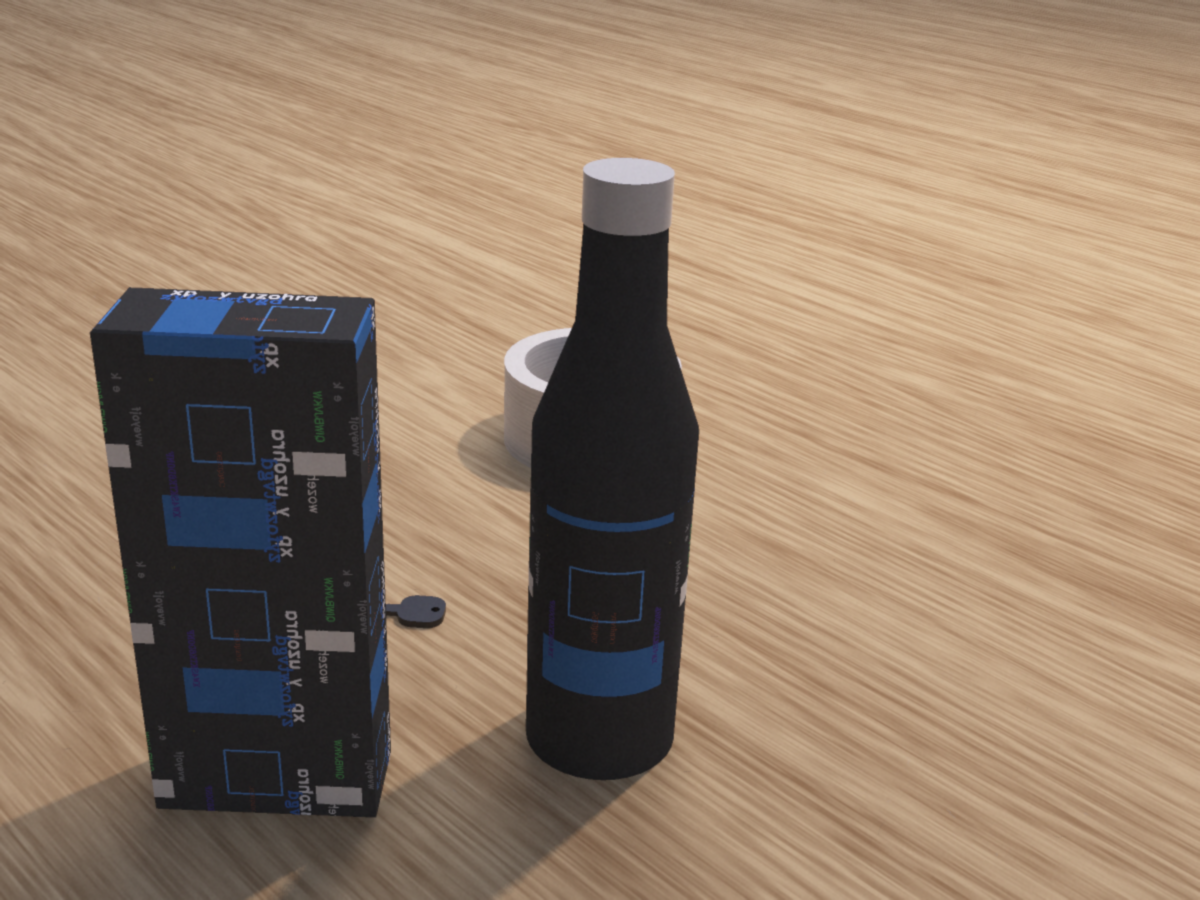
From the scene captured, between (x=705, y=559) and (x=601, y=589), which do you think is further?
(x=705, y=559)

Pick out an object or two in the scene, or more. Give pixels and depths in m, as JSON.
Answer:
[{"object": "box", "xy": [251, 544], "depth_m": 0.456}]

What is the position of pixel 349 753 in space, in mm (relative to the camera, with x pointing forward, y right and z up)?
(496, -90, -108)

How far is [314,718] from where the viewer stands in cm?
48.9

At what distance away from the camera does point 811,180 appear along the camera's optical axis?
1.263m

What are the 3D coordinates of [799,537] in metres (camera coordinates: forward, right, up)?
(0.701, 0.101, -0.044)

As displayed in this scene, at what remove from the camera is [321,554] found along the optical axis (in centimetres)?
45.7

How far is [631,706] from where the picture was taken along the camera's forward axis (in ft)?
1.705

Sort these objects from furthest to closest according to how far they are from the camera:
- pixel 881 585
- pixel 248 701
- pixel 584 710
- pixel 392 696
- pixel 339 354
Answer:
1. pixel 881 585
2. pixel 392 696
3. pixel 584 710
4. pixel 248 701
5. pixel 339 354

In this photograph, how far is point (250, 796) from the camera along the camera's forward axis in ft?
1.659

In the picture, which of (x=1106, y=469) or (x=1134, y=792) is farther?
(x=1106, y=469)

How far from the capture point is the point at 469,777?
0.532 metres

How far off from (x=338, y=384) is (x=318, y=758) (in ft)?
0.489

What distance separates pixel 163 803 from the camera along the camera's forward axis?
0.508 meters

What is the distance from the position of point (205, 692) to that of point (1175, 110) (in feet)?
4.657

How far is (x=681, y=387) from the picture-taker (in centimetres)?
48.1

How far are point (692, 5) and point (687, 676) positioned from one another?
1.626 metres

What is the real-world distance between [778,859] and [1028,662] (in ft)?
0.582
